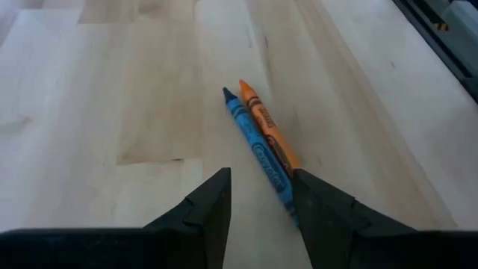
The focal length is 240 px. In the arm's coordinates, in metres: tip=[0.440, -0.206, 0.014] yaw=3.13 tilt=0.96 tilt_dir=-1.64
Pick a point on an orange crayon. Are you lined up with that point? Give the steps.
Orange crayon: at (268, 129)
Spot straight below the gripper: (258, 190)
Error right in the picture ≈ 0.005 m
Error up in the picture ≈ 0.033 m
Picture right, in the arm's axes = (cos(yaw), sin(yaw)) = (cos(3.13), sin(3.13)) = (-1.000, 0.012)
Picture up, in the arm's axes = (-sin(yaw), cos(yaw)) = (-0.012, -1.000)
Move = error right × picture right + error up × picture up = 0.005 × (-1.000, 0.012) + 0.033 × (-0.012, -1.000) = (-0.005, -0.033) m
New position = tip + move = (0.440, -0.206) + (-0.005, -0.033) = (0.435, -0.239) m
Length of the move = √((-0.005)² + (-0.033)²) = 0.033 m
Lined up (within 0.02 m)? 0.033 ≥ 0.02, so no
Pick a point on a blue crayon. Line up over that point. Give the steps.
Blue crayon: at (255, 144)
Spot straight below the gripper: (258, 190)
Error right in the picture ≈ -0.002 m
Error up in the picture ≈ 0.024 m
Picture right, in the arm's axes = (cos(yaw), sin(yaw)) = (cos(3.13), sin(3.13)) = (-1.000, 0.012)
Picture up, in the arm's axes = (-sin(yaw), cos(yaw)) = (-0.012, -1.000)
Move = error right × picture right + error up × picture up = -0.002 × (-1.000, 0.012) + 0.024 × (-0.012, -1.000) = (0.002, -0.024) m
New position = tip + move = (0.440, -0.206) + (0.002, -0.024) = (0.442, -0.230) m
Length of the move = √(0.002² + (-0.024)²) = 0.024 m
Already lined up (within 0.02 m)? 0.024 ≥ 0.02, so no
